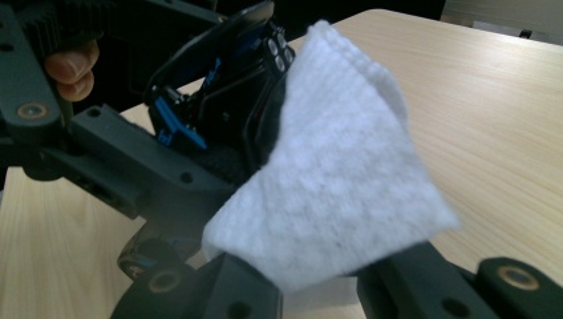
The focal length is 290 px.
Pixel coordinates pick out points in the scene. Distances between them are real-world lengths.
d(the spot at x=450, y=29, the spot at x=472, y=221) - 33 centimeters
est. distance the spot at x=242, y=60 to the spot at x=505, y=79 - 34 centimeters
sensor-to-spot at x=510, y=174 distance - 22 centimeters
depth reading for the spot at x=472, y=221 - 19 centimeters
